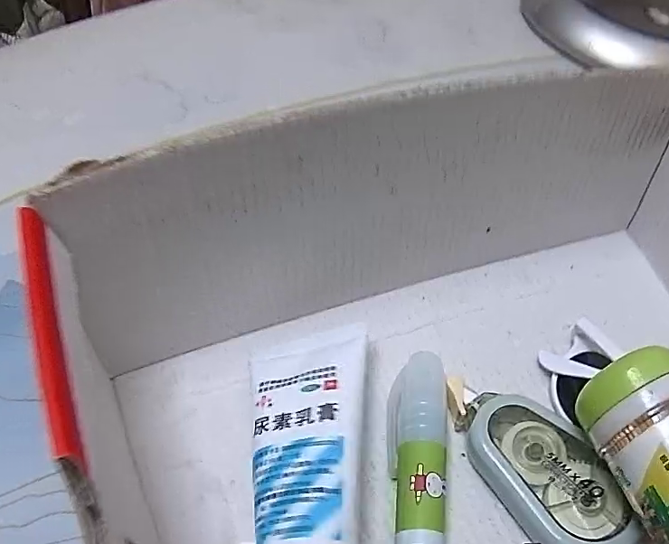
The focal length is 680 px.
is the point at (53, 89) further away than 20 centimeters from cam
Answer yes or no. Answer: yes
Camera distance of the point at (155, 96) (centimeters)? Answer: 42.1 centimeters
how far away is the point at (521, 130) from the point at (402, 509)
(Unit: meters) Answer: 0.159 meters
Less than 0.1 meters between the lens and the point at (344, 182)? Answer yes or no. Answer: no
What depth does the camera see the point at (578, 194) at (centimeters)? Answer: 31.4 centimeters
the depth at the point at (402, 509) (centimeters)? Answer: 23.7 centimeters
